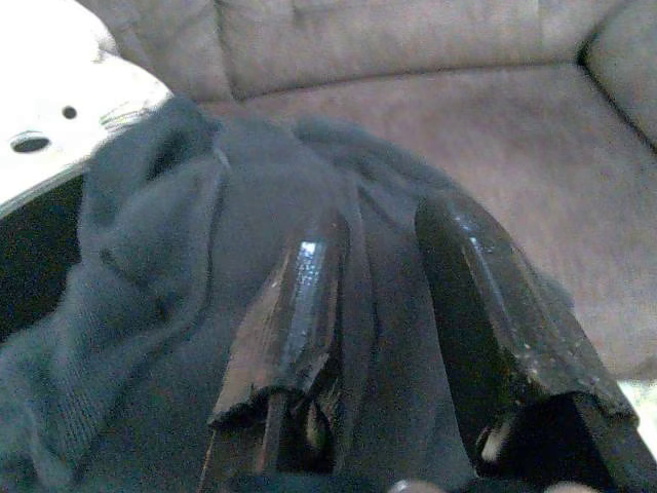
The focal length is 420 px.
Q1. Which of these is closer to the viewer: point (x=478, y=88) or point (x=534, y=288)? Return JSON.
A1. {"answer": "point (x=534, y=288)"}

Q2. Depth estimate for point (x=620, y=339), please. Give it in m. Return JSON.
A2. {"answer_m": 0.521}

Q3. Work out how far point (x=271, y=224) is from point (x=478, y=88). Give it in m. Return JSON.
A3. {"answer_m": 0.713}

